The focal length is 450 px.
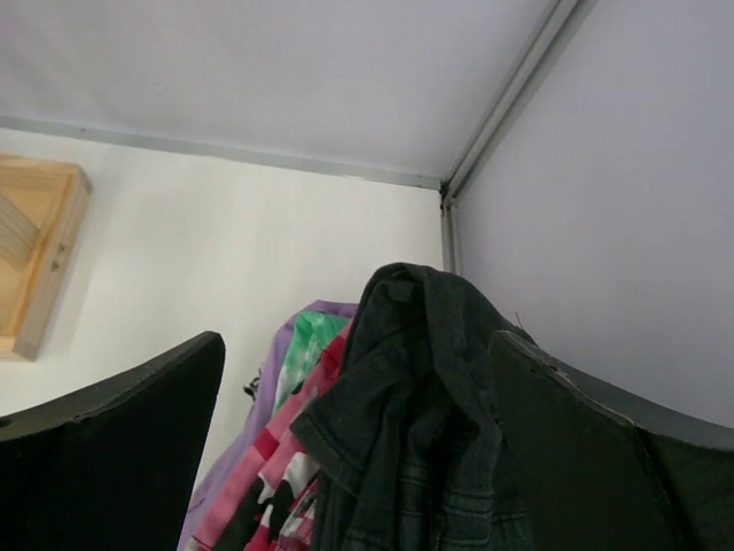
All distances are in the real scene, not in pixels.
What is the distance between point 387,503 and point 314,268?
0.386 metres

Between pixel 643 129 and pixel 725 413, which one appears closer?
pixel 725 413

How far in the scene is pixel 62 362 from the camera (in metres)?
0.506

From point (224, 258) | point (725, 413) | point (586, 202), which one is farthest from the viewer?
point (224, 258)

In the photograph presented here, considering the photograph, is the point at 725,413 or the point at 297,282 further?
the point at 297,282

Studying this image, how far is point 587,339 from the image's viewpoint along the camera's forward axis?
16.17 inches

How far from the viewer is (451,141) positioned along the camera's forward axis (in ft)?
2.217

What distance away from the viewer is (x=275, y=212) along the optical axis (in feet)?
2.117

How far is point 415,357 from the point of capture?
32.4cm

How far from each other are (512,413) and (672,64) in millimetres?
349

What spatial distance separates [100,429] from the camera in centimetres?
7.9

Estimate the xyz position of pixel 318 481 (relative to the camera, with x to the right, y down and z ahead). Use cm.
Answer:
(-3.2, 13.4, 29.6)

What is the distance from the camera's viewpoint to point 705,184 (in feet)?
0.994

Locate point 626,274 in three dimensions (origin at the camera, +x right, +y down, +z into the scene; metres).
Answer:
(0.215, -0.004, 0.369)

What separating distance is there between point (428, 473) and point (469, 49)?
0.478 metres

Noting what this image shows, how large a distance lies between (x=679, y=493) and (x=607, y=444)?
0.058 feet

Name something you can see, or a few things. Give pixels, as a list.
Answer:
- black trousers [437, 389]

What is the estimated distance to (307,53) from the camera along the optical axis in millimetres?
539
